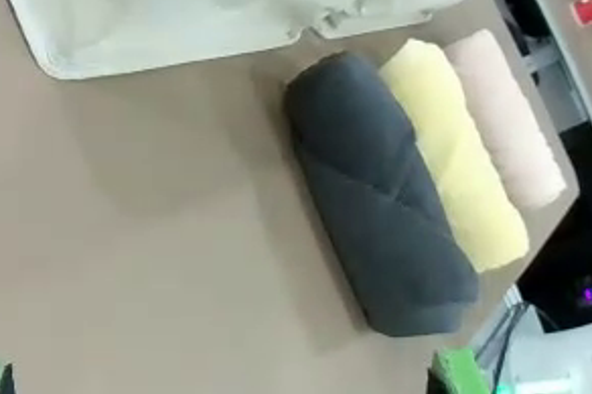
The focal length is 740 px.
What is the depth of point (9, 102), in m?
0.401
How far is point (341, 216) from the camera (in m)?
0.527
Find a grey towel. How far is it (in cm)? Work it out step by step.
Location: (382, 189)
Endpoints: (317, 63), (435, 333)
Size in pixels = √((435 − 317)² + (333 − 63)²) = 295 px
Real size ≈ 21.4 cm
Distance = focal length × real size ÷ size in pixels = 740 × 21.4 ÷ 295 = 53.7 cm
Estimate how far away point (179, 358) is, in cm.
42.0
